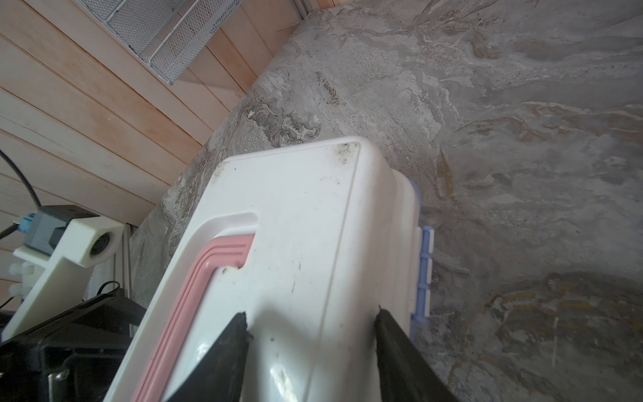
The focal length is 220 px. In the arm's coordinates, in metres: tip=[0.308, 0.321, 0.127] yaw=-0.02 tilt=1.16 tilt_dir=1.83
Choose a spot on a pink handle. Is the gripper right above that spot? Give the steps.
Pink handle: at (226, 252)
Where the gripper would land: (303, 325)
Error right in the image: about -0.049 m
Error up in the image: about 0.039 m
Image right, in the arm's axes = (cos(yaw), sin(yaw)) = (cos(-0.02), sin(-0.02)) = (1.000, -0.020)
Image up, in the arm's axes = (-sin(yaw), cos(yaw)) = (0.020, 1.000)
Move = error right * image right + error up * image up = -0.049 * (1.000, -0.020) + 0.039 * (0.020, 1.000) = (-0.048, 0.040) m
New position = tip + move = (0.308, 0.321) + (-0.048, 0.040) = (0.260, 0.361) m
Distance to move = sqrt((-0.048)^2 + 0.040^2) = 0.062 m
Lined up (within 0.02 m)? 0.062 >= 0.02, so no
